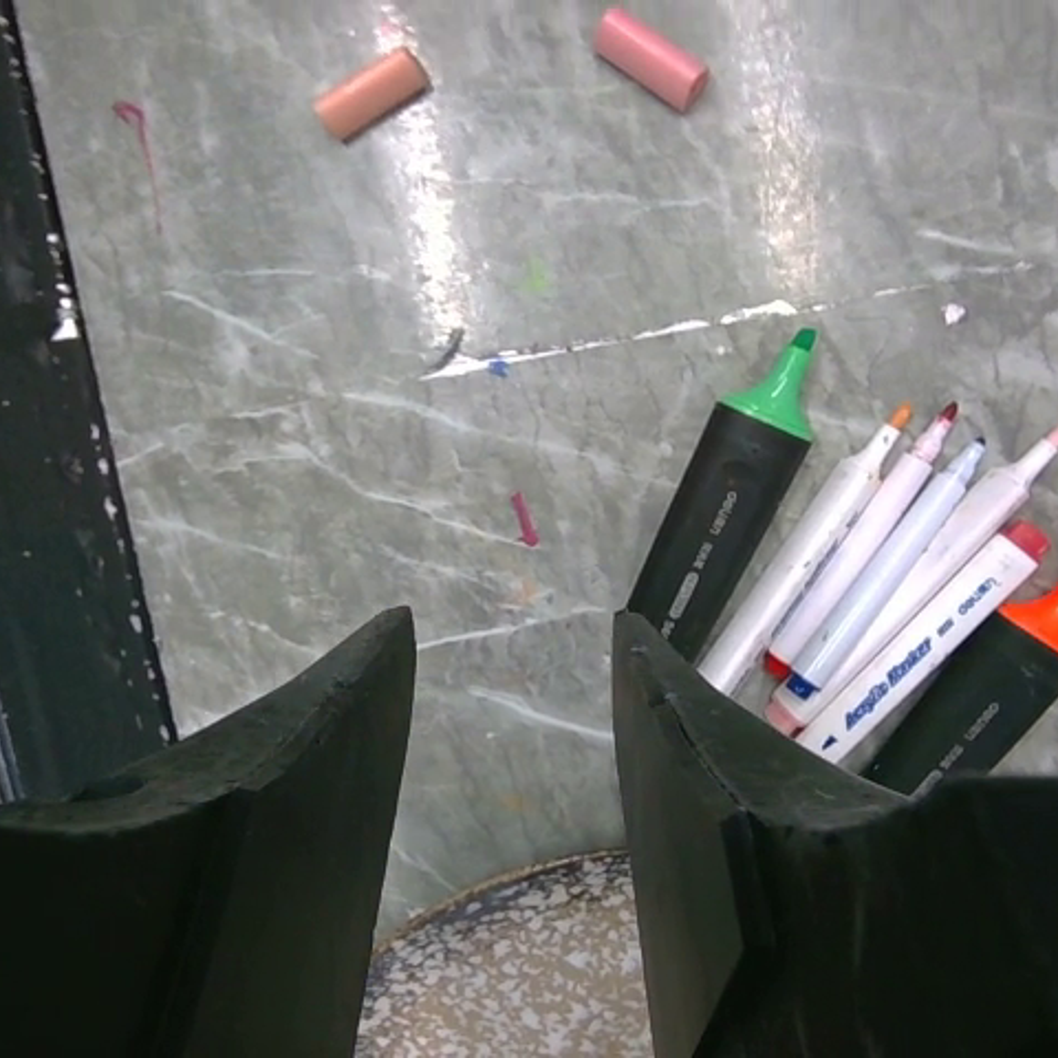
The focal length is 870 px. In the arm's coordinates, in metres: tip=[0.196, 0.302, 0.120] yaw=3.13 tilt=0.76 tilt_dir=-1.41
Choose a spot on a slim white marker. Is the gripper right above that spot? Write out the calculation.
Slim white marker: pixel (854, 483)
Where the gripper would land: (584, 540)
Offset right in the picture ≈ 0.074 m
Offset up in the picture ≈ 0.018 m
Picture right, in the arm's axes = (cos(yaw), sin(yaw)) = (cos(3.13), sin(3.13)) = (-1.000, 0.012)
Picture up, in the arm's axes = (-sin(yaw), cos(yaw)) = (-0.012, -1.000)
Move = offset right × picture right + offset up × picture up = 0.074 × (-1.000, 0.012) + 0.018 × (-0.012, -1.000) = (-0.074, -0.017) m
Target = tip + move = (0.196, 0.302) + (-0.074, -0.017) = (0.122, 0.285) m
Distance to move = √((-0.074)² + (-0.017)²) = 0.076 m
Lined up (within 0.02 m)? 0.076 ≥ 0.02, so no
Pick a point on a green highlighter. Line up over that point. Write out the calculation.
Green highlighter: pixel (754, 441)
Where the gripper would land: (584, 540)
Offset right in the picture ≈ 0.047 m
Offset up in the picture ≈ 0.030 m
Picture right, in the arm's axes = (cos(yaw), sin(yaw)) = (cos(3.13), sin(3.13)) = (-1.000, 0.012)
Picture up, in the arm's axes = (-sin(yaw), cos(yaw)) = (-0.012, -1.000)
Move = offset right × picture right + offset up × picture up = 0.047 × (-1.000, 0.012) + 0.030 × (-0.012, -1.000) = (-0.047, -0.029) m
Target = tip + move = (0.196, 0.302) + (-0.047, -0.029) = (0.149, 0.273) m
Distance to move = √((-0.047)² + (-0.029)²) = 0.055 m
Lined up before the move (within 0.02 m)? 0.055 ≥ 0.02, so no
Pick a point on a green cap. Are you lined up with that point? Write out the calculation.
Green cap: pixel (774, 402)
Where the gripper would land: (584, 540)
Offset right in the picture ≈ 0.052 m
Offset up in the picture ≈ 0.040 m
Picture right, in the arm's axes = (cos(yaw), sin(yaw)) = (cos(3.13), sin(3.13)) = (-1.000, 0.012)
Picture up, in the arm's axes = (-sin(yaw), cos(yaw)) = (-0.012, -1.000)
Move = offset right × picture right + offset up × picture up = 0.052 × (-1.000, 0.012) + 0.040 × (-0.012, -1.000) = (-0.052, -0.039) m
Target = tip + move = (0.196, 0.302) + (-0.052, -0.039) = (0.144, 0.263) m
Distance to move = √((-0.052)² + (-0.039)²) = 0.065 m
Lined up (within 0.02 m)? 0.065 ≥ 0.02, so no
